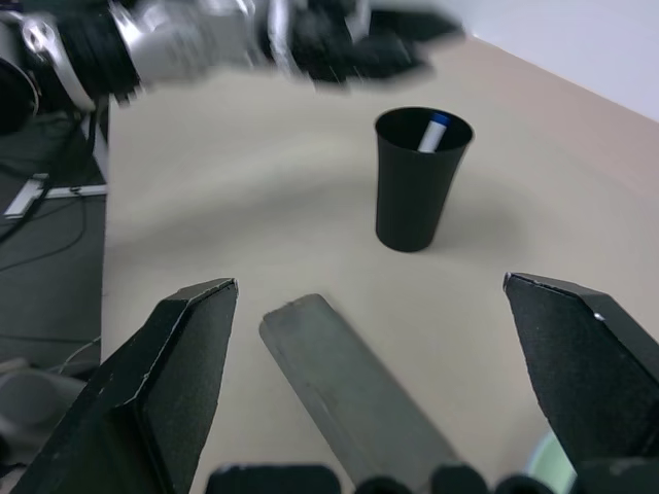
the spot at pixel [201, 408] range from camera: 3.1 inches
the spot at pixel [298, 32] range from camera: 10.9 inches
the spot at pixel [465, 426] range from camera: 10.0 inches
